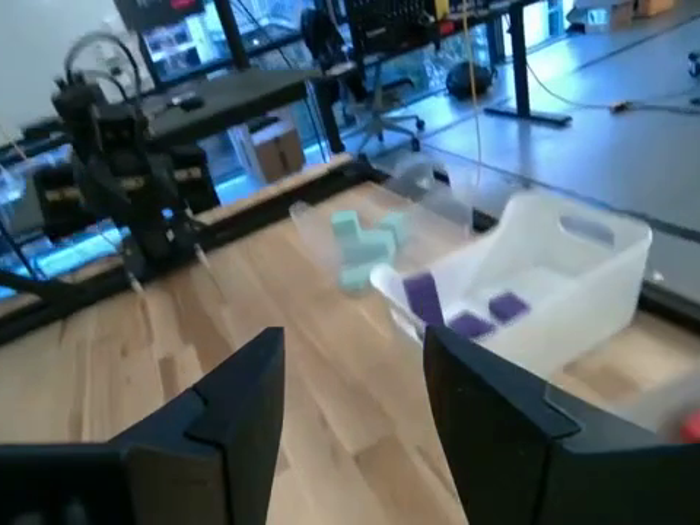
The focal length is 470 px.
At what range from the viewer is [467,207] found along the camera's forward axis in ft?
2.000

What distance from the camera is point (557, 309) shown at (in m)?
0.347

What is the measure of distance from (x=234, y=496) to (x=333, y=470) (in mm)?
318

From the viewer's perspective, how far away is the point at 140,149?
528mm

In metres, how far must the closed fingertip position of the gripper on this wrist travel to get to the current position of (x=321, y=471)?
0.287

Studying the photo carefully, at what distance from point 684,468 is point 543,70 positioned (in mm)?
4612

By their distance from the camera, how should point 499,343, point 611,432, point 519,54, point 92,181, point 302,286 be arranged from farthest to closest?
point 519,54 > point 302,286 > point 92,181 > point 499,343 > point 611,432

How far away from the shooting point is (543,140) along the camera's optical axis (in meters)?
3.012

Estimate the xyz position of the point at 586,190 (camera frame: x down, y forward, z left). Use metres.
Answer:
(-0.352, 2.388, -1.150)

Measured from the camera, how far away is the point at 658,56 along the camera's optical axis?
12.442 ft

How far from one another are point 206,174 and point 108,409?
291 millimetres

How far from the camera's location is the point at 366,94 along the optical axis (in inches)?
135.40

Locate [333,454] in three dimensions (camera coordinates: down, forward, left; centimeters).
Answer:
(15.1, 37.0, 1.4)

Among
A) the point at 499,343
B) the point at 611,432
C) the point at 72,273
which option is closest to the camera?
the point at 611,432

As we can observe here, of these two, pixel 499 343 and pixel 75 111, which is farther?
pixel 75 111

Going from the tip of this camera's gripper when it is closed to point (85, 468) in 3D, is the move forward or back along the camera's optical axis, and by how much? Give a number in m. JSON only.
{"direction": "back", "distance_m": 0.075}

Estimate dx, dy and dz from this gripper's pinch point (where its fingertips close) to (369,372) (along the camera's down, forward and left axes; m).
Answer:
(0.082, 0.326, -0.015)

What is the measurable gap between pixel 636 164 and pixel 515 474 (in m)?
2.853

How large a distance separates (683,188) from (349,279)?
2233 millimetres

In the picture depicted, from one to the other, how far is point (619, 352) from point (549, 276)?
0.112 metres

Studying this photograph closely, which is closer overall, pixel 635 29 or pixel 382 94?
pixel 382 94

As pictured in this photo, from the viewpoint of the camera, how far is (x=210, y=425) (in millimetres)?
62

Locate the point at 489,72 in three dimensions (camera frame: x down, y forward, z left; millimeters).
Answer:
(-1542, 3915, -1119)

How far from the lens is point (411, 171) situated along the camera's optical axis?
0.712m

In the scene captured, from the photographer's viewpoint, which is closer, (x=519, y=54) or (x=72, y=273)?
(x=72, y=273)

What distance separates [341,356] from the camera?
1.523ft

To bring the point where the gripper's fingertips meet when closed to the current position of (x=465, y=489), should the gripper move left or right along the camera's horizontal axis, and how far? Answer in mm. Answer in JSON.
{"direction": "right", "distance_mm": 18}
